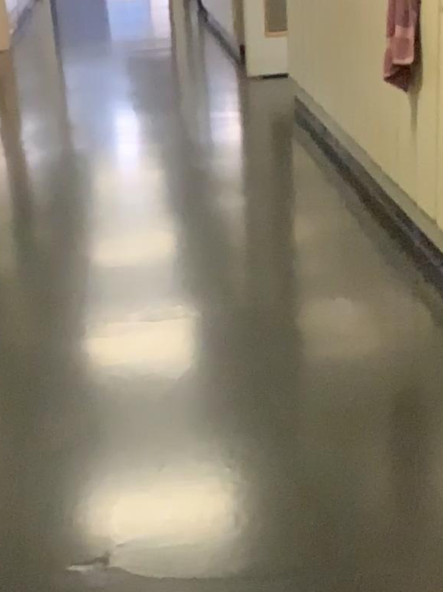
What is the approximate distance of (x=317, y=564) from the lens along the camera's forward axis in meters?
2.67

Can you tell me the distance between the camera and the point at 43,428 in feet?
11.3

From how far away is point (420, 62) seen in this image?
14.8ft

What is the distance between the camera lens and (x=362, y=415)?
337 centimetres

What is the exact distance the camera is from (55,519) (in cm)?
294
